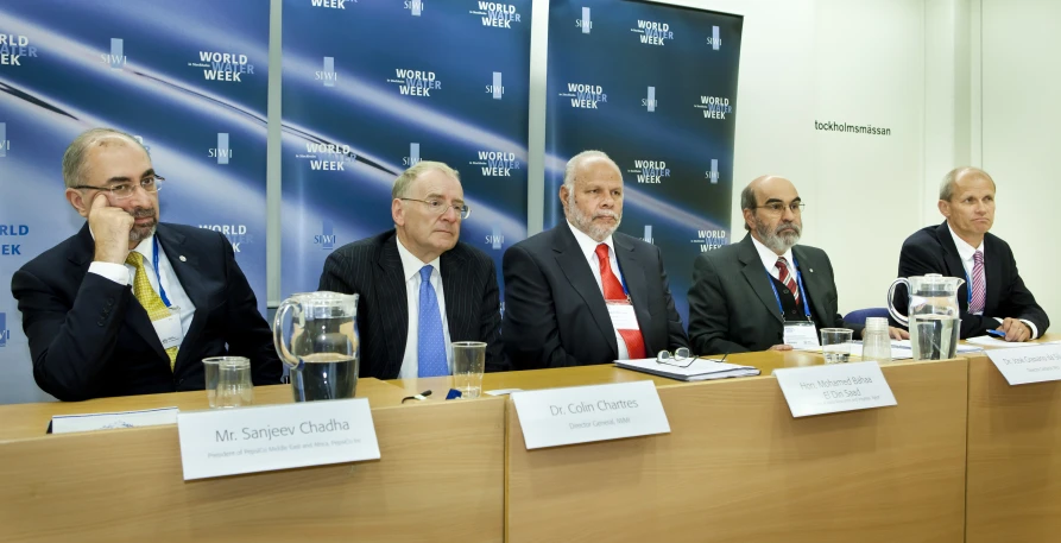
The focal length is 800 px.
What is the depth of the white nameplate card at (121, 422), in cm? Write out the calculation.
Opposite edges: (48, 425), (176, 416)
Actual size ≈ 20.7 cm
Apparent size = √((176 − 48)² + (425 − 416)²) = 128 px
Depth = focal length × actual size / apparent size = 800 × 20.7 / 128 = 129.4 cm
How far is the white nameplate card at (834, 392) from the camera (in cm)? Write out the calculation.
Opposite edges: (783, 395), (888, 382)
Actual size ≈ 22.4 cm
Apparent size = √((888 − 783)² + (395 − 382)²) = 106 px
Depth = focal length × actual size / apparent size = 800 × 22.4 / 106 = 169.1 cm
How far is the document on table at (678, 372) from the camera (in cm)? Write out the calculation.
Opposite edges: (619, 367), (757, 368)
Actual size ≈ 29.9 cm
Apparent size = √((757 − 619)² + (368 − 367)²) = 138 px
Depth = focal length × actual size / apparent size = 800 × 29.9 / 138 = 173.3 cm
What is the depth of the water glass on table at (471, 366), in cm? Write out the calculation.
Opposite edges: (469, 341), (469, 398)
Actual size ≈ 11.5 cm
Apparent size = 398 − 341 = 57 px
Depth = focal length × actual size / apparent size = 800 × 11.5 / 57 = 161.4 cm
